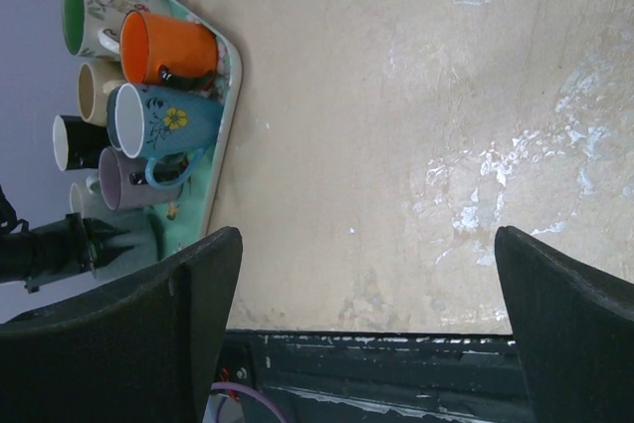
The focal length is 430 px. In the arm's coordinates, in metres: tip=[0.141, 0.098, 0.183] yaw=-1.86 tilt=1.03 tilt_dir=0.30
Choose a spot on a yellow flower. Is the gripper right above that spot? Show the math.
Yellow flower: pixel (175, 119)
Spot straight below the gripper: (556, 193)
Gap right in the picture ≈ -0.381 m
Gap up in the picture ≈ 0.062 m
Picture right, in the arm's axes = (cos(yaw), sin(yaw)) = (cos(-1.86), sin(-1.86)) = (-0.285, -0.958)
Picture up, in the arm's axes = (-sin(yaw), cos(yaw)) = (0.958, -0.285)
Move = gap right × picture right + gap up × picture up = -0.381 × (-0.285, -0.958) + 0.062 × (0.958, -0.285) = (0.168, 0.347) m
New position = tip + move = (0.141, 0.098) + (0.168, 0.347) = (0.309, 0.445) m
Distance to move = √(0.168² + 0.347²) = 0.386 m
Lined up (within 0.02 m)? 0.386 ≥ 0.02, so no
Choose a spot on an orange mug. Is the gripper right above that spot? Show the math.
Orange mug: pixel (166, 50)
Spot straight below the gripper: (556, 193)
Gap right in the picture ≈ -0.400 m
Gap up in the picture ≈ 0.140 m
Picture right, in the arm's axes = (cos(yaw), sin(yaw)) = (cos(-1.86), sin(-1.86)) = (-0.285, -0.958)
Picture up, in the arm's axes = (-sin(yaw), cos(yaw)) = (0.958, -0.285)
Move = gap right × picture right + gap up × picture up = -0.400 × (-0.285, -0.958) + 0.140 × (0.958, -0.285) = (0.248, 0.343) m
New position = tip + move = (0.141, 0.098) + (0.248, 0.343) = (0.389, 0.441) m
Distance to move = √(0.248² + 0.343²) = 0.423 m
Lined up (within 0.02 m)? 0.423 ≥ 0.02, so no
